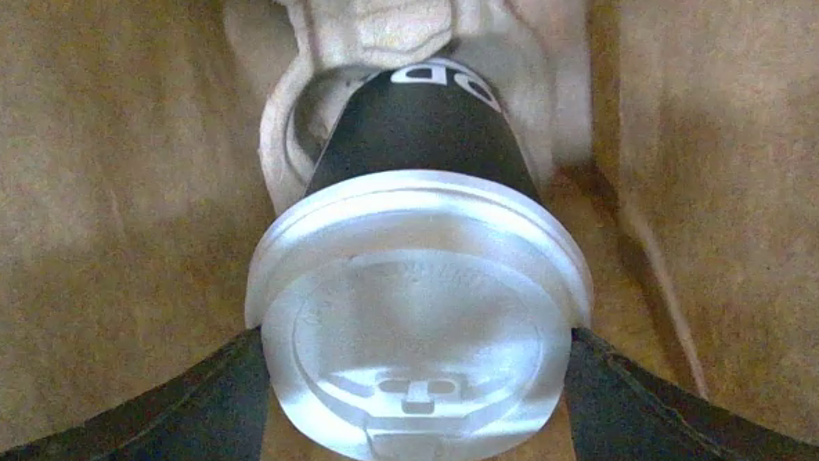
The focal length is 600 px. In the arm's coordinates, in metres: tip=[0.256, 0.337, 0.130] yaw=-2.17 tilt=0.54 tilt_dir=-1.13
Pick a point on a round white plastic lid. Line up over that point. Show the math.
Round white plastic lid: at (417, 302)
Going straight down, the gripper lands at: (418, 340)
Error right in the image ≈ -0.001 m
Error up in the image ≈ 0.012 m
Image right, in the arm's axes = (cos(yaw), sin(yaw)) = (cos(-2.17), sin(-2.17)) = (-0.564, -0.826)
Image up, in the arm's axes = (-sin(yaw), cos(yaw)) = (0.826, -0.564)
Move = error right × image right + error up × image up = -0.001 × (-0.564, -0.826) + 0.012 × (0.826, -0.564) = (0.010, -0.006) m
Target = tip + move = (0.256, 0.337) + (0.010, -0.006) = (0.266, 0.331) m
Length of the move = √(0.010² + (-0.006)²) = 0.012 m
Already lined up (within 0.02 m)? 0.012 < 0.02, so yes
